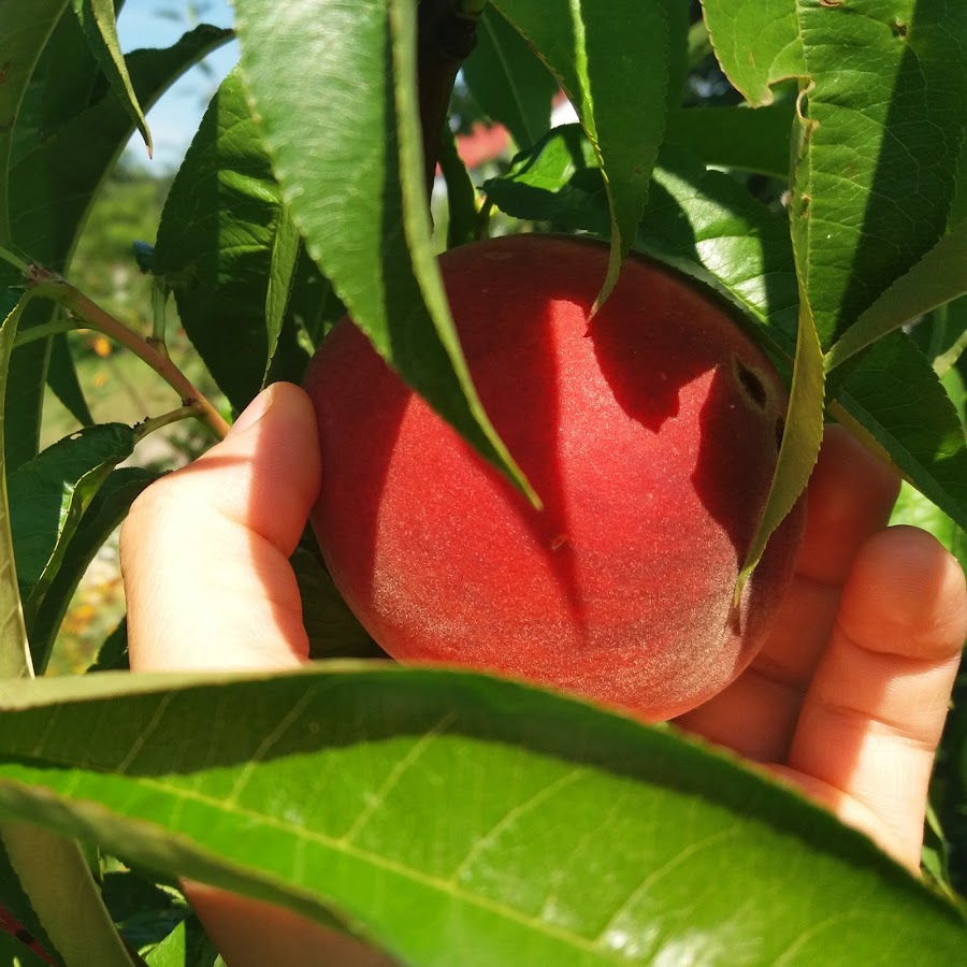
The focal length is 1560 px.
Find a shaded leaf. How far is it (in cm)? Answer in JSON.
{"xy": [230, 251], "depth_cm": 23.0}
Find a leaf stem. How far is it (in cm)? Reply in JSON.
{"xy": [128, 341], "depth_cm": 22.7}
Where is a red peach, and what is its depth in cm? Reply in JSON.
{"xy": [593, 463], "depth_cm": 19.0}
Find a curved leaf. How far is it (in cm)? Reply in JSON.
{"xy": [68, 202], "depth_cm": 24.9}
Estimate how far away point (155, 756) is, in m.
0.15
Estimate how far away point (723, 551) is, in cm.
19.8
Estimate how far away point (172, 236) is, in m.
0.23
